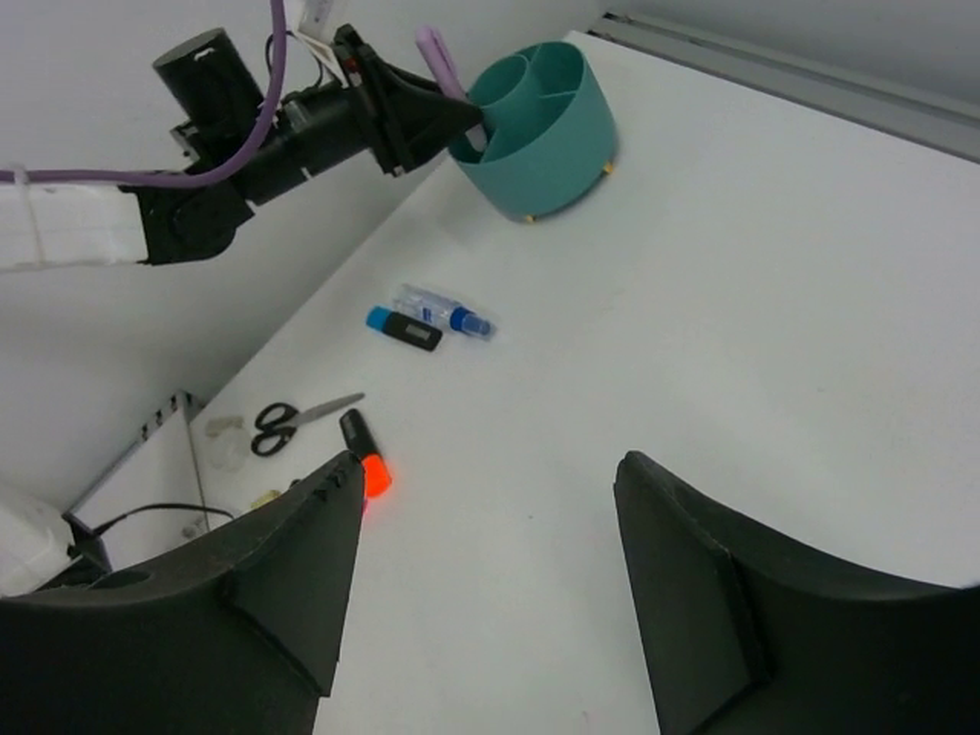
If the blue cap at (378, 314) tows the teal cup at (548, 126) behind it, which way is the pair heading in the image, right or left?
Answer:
Left.
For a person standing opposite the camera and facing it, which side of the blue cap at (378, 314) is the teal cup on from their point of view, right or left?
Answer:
Left.
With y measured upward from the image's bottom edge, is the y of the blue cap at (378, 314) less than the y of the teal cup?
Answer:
Yes.
